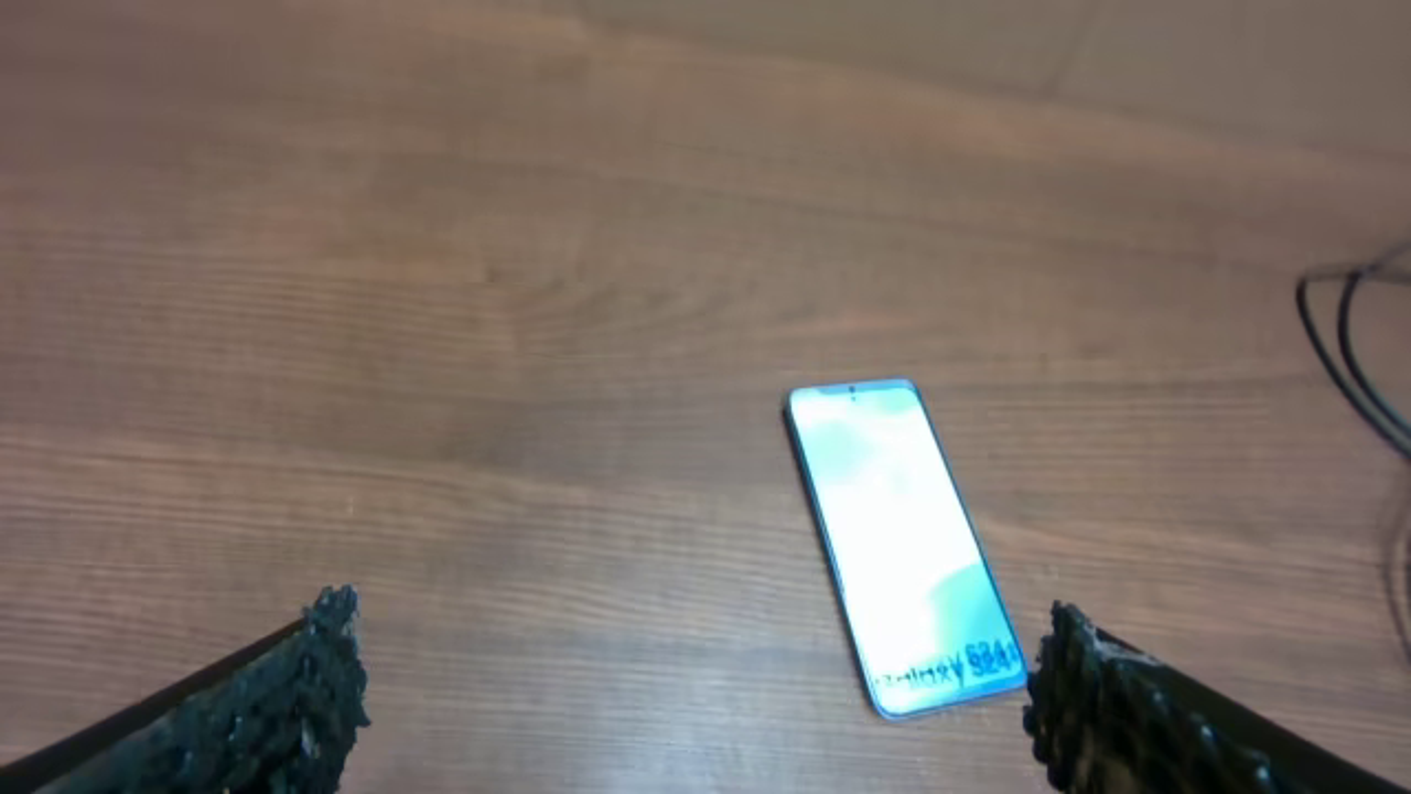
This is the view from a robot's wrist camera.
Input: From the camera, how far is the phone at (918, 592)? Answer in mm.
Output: Roughly 325 mm.
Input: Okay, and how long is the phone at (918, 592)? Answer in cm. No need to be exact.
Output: Roughly 16 cm.
